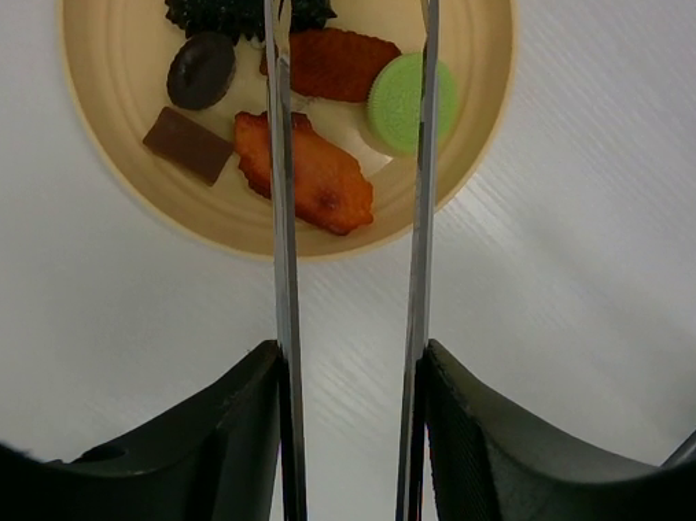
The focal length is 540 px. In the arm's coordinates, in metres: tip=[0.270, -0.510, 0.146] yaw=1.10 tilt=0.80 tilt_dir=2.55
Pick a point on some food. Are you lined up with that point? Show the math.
Food: at (337, 63)
Spot straight below the gripper: (322, 302)
Error right in the picture ≈ 0.006 m
Error up in the picture ≈ 0.112 m
Picture right, in the arm's axes = (cos(yaw), sin(yaw)) = (cos(1.10), sin(1.10)) = (0.454, 0.891)
Picture up, in the arm's axes = (-sin(yaw), cos(yaw)) = (-0.891, 0.454)
Move = error right × picture right + error up × picture up = 0.006 × (0.454, 0.891) + 0.112 × (-0.891, 0.454) = (-0.097, 0.056) m
Target = tip + move = (0.270, -0.510) + (-0.097, 0.056) = (0.173, -0.454) m
Distance to move = √((-0.097)² + 0.056²) = 0.112 m
Lined up (within 0.02 m)? 0.112 ≥ 0.02, so no
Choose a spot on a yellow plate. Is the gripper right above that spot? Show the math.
Yellow plate: at (117, 36)
Spot straight below the gripper: (322, 302)
Error right in the picture ≈ -0.093 m
Error up in the picture ≈ 0.125 m
Picture right, in the arm's axes = (cos(yaw), sin(yaw)) = (cos(1.10), sin(1.10)) = (0.454, 0.891)
Picture up, in the arm's axes = (-sin(yaw), cos(yaw)) = (-0.891, 0.454)
Move = error right × picture right + error up × picture up = -0.093 × (0.454, 0.891) + 0.125 × (-0.891, 0.454) = (-0.154, -0.026) m
Target = tip + move = (0.270, -0.510) + (-0.154, -0.026) = (0.116, -0.536) m
Distance to move = √((-0.154)² + (-0.026)²) = 0.156 m
Lined up (within 0.02 m)? 0.156 ≥ 0.02, so no
